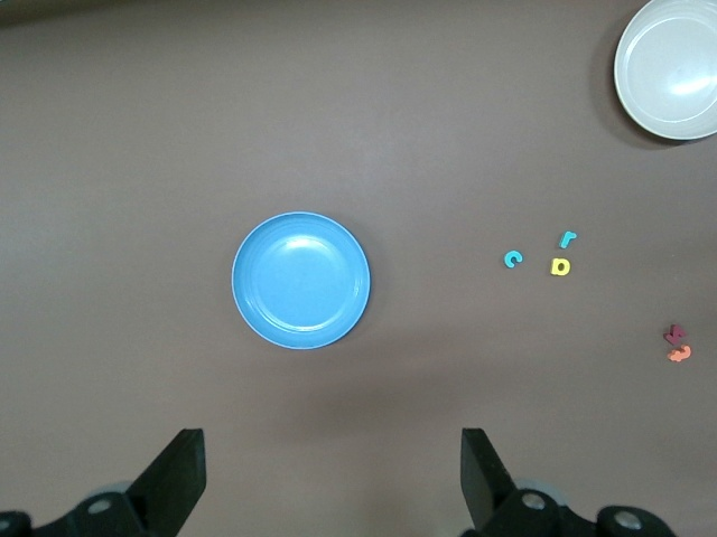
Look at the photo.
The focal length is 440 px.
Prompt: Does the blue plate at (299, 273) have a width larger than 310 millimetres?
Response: no

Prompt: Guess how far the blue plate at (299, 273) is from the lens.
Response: roughly 63.6 centimetres

